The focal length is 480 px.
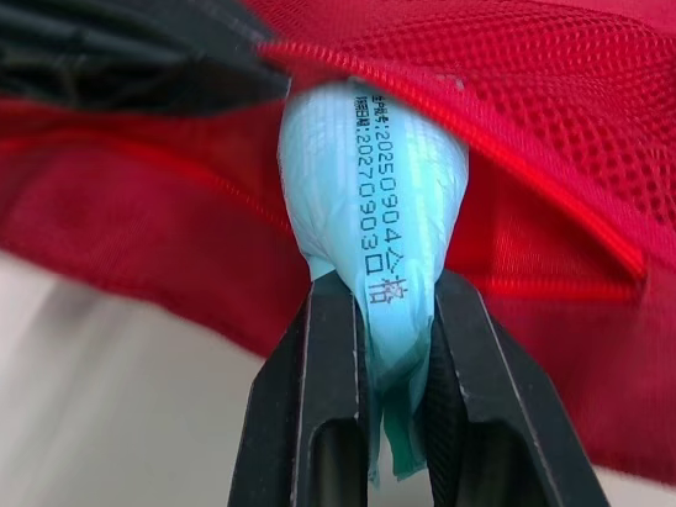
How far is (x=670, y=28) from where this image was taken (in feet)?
0.504

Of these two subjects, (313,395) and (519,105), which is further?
(519,105)

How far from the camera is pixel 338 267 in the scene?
7.8 centimetres

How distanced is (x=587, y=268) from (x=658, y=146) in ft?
0.145

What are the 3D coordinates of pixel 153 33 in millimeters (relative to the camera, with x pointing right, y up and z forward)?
(-34, 40, 86)

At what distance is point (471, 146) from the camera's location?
9.2cm

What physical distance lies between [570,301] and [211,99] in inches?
3.33

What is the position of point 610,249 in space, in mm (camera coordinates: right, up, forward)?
(55, 1, 97)

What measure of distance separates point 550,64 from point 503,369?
4.00 inches

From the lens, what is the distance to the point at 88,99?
0.097 metres

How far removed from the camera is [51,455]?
110 millimetres

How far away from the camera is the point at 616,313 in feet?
0.317

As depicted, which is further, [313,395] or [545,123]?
[545,123]

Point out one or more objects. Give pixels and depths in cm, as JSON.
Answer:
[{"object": "blue packet", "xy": [376, 154], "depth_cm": 8.3}]

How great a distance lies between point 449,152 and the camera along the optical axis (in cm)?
8.8

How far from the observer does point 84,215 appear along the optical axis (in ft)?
0.432

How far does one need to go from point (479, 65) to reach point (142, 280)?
104mm

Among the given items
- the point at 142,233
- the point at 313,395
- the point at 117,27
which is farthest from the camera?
the point at 142,233
